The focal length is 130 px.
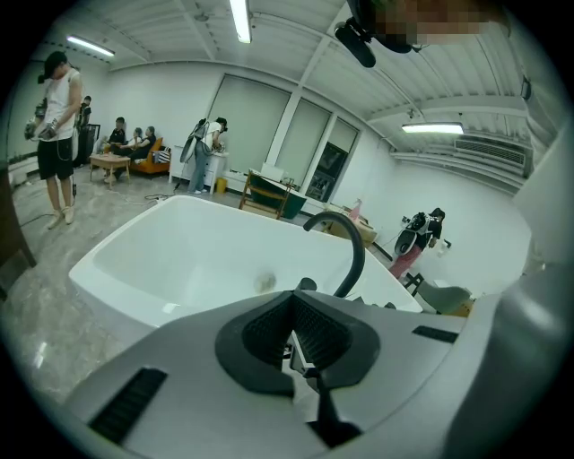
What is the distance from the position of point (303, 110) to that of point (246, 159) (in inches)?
67.07

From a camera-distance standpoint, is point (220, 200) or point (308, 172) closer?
point (220, 200)

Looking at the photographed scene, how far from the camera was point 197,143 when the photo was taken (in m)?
1.693

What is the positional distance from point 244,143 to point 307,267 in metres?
2.872

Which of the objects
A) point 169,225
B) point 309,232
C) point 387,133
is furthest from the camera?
point 387,133

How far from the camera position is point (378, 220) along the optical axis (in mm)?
3405

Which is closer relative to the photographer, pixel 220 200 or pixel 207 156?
pixel 207 156

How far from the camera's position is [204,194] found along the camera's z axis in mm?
2194

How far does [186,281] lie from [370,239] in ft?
9.930

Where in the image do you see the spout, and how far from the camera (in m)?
(354, 246), 0.255 m

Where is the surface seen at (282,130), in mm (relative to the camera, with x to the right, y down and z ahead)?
(-134, -2077, 2524)

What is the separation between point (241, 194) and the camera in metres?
2.933

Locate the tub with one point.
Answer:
(117, 252)

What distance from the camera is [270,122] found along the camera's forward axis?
2.478 metres

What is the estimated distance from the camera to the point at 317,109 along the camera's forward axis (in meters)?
2.478

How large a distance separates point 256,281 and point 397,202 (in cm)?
386.2

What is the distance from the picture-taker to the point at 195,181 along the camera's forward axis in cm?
197.2

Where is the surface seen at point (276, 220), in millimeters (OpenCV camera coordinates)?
(-77, -44, 884)

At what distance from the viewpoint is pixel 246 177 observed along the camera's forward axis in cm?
281.6
